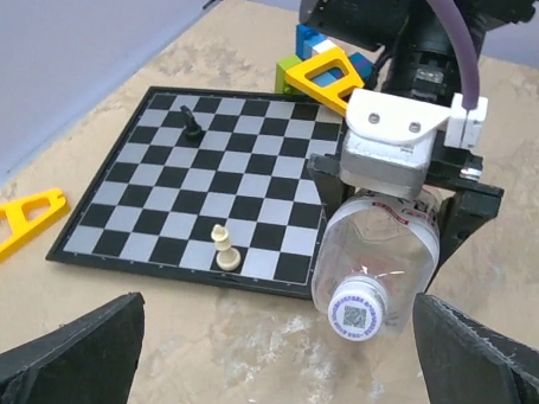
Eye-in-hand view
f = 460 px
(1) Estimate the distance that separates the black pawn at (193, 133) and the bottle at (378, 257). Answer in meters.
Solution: 0.415 m
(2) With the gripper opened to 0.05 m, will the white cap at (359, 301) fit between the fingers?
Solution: yes
